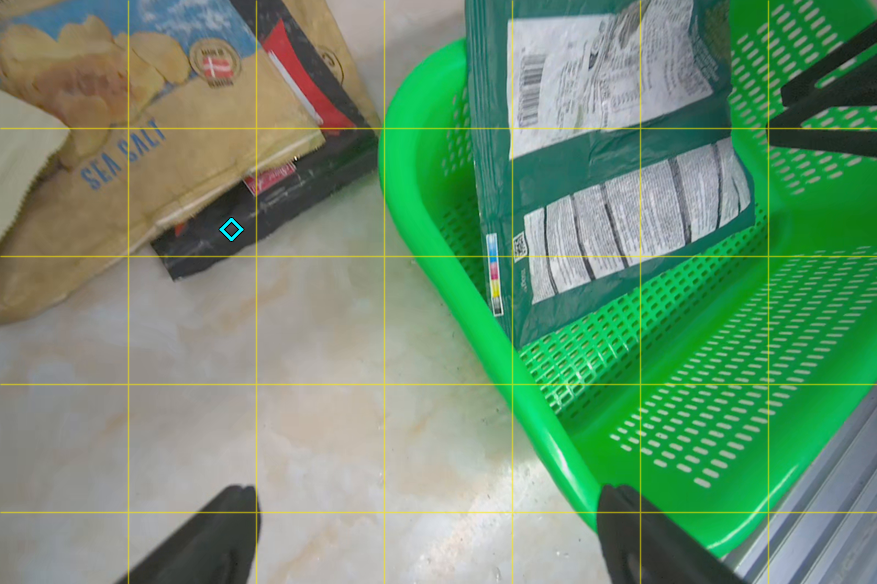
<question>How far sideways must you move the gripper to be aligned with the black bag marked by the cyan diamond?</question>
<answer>left 12cm</answer>
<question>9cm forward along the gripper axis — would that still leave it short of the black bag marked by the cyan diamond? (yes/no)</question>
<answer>yes</answer>
